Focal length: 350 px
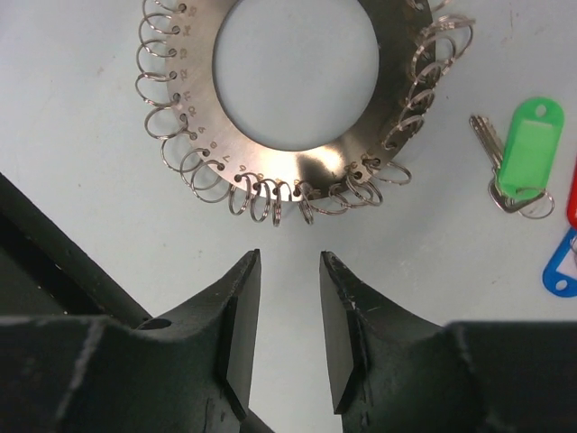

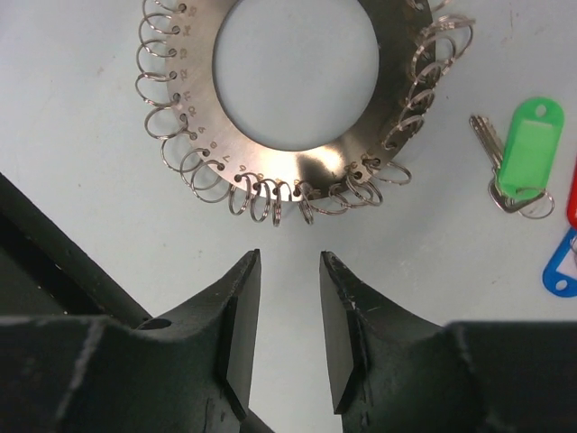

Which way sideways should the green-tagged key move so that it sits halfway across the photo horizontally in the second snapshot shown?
Left

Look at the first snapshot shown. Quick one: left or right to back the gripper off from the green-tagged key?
Left

